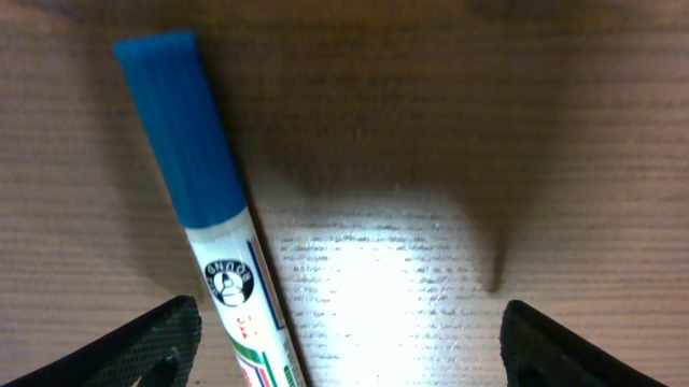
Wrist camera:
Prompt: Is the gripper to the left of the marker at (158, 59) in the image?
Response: no

